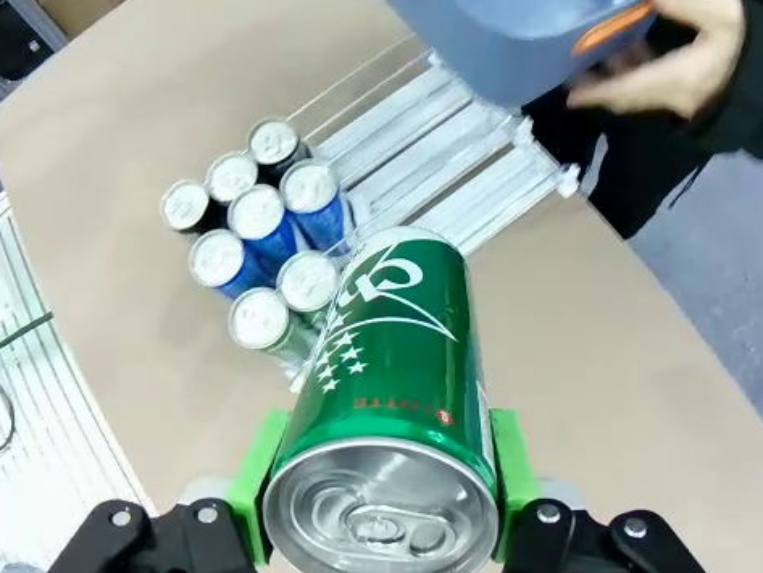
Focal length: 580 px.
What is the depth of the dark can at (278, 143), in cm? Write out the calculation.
Actual span ≈ 4.8 cm
Edges: (258, 164), (294, 129)
Span in the image = √((294 − 258)² + (164 − 129)²) = 50 px
Distance = focal length × actual span ÷ span in the image = 580 × 4.8 ÷ 50 = 55.7 cm
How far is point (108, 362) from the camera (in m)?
0.64
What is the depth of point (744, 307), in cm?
142.1
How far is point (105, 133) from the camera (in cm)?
73.1
